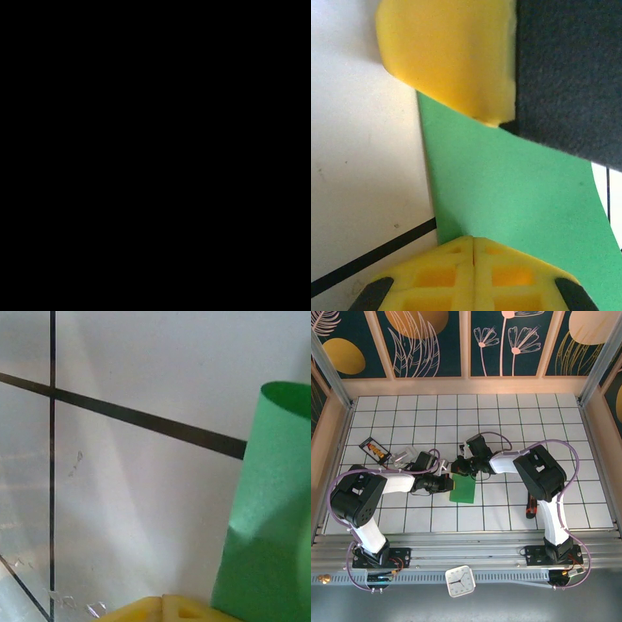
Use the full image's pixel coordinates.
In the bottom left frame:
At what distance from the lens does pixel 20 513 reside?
17.3 cm

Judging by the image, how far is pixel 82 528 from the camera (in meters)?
0.129

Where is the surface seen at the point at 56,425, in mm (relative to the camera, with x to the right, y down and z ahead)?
(-35, -15, 134)

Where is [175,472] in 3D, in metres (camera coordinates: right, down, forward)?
(0.005, 0.002, 0.090)

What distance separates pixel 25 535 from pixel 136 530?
88mm

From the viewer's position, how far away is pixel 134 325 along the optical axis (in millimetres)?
95

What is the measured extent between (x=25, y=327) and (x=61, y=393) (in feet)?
0.118

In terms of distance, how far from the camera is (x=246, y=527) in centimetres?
7.1

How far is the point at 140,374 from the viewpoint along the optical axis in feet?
0.312

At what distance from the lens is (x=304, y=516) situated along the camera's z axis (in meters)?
0.061

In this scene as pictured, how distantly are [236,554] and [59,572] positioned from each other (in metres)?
0.097

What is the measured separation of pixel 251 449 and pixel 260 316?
24 mm

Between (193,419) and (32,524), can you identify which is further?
(32,524)

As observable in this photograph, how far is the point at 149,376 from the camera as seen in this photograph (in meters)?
0.093

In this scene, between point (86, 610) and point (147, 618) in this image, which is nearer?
point (147, 618)

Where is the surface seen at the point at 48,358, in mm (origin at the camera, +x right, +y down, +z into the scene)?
(-38, -38, 132)

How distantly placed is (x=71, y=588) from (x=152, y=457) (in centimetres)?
7.5

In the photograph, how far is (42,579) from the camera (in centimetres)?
16.3

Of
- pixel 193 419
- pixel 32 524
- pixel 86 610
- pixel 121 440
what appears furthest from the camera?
pixel 32 524

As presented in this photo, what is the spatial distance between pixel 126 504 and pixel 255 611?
0.048 m

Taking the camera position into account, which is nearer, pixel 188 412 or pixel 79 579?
pixel 188 412

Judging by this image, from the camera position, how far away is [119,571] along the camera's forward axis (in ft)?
0.376

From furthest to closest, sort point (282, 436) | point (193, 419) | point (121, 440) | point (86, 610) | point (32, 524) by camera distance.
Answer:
point (32, 524)
point (86, 610)
point (121, 440)
point (193, 419)
point (282, 436)
